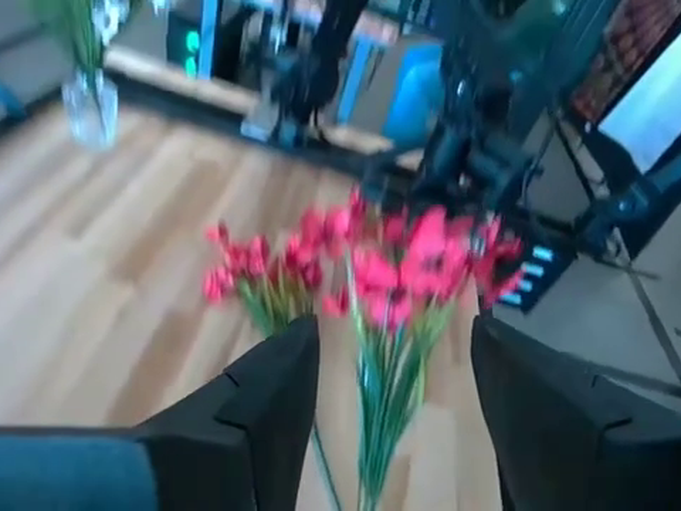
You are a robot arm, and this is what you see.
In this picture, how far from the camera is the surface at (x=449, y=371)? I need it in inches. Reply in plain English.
The camera is separated from the surface at (x=449, y=371) by 23.1 in.

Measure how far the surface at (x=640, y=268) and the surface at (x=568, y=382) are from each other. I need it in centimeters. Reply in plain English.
The distance of the surface at (x=640, y=268) from the surface at (x=568, y=382) is about 320.9 cm.

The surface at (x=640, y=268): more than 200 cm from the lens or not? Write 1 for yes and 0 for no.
1

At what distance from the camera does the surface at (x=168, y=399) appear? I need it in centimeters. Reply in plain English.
The estimated depth of the surface at (x=168, y=399) from the camera is 46.2 cm.

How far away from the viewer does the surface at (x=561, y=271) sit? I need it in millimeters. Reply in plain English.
Measured from the camera, the surface at (x=561, y=271) is 907 mm away.

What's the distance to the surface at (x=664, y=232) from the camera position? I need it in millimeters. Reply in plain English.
In this image, the depth of the surface at (x=664, y=232) is roughly 3182 mm.

